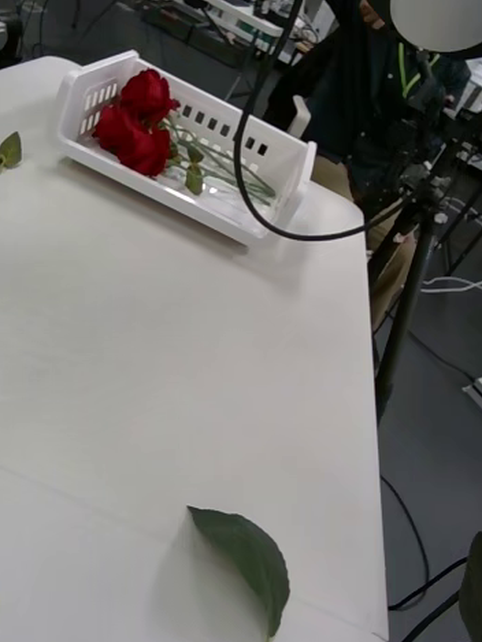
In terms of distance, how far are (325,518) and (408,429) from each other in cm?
166.6

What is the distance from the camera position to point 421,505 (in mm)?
1781

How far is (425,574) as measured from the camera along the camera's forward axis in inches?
62.55

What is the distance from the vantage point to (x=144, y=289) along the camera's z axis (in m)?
0.62

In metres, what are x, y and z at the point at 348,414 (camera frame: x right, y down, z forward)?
(0.120, 0.104, 0.614)

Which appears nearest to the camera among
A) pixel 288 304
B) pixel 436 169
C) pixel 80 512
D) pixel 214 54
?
pixel 80 512

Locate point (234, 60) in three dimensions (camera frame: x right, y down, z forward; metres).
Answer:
(-0.054, -2.343, 4.668)

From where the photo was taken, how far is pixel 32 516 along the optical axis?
1.251ft

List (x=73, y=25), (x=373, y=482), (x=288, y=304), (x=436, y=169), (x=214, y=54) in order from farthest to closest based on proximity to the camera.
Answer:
(x=214, y=54) → (x=73, y=25) → (x=436, y=169) → (x=288, y=304) → (x=373, y=482)

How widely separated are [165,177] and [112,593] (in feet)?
2.02

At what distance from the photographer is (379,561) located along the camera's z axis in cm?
48.3

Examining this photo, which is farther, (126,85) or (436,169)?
(436,169)

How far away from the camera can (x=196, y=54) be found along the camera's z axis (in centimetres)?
445.8

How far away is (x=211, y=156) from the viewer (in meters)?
0.93

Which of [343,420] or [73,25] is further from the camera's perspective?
[73,25]

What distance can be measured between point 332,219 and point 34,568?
32.19 inches

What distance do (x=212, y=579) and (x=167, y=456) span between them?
105 mm

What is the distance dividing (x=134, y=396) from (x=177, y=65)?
4.07m

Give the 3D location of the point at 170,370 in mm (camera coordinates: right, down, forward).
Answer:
(-71, 49, 544)

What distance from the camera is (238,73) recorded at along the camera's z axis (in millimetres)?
4534

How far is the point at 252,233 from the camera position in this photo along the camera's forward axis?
2.476ft

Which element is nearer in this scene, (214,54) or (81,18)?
(81,18)

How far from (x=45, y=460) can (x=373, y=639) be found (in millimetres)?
286
